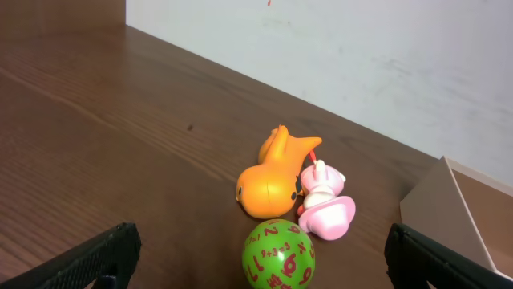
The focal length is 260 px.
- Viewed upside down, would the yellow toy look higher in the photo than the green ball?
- No
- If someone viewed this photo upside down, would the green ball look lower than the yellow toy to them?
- No
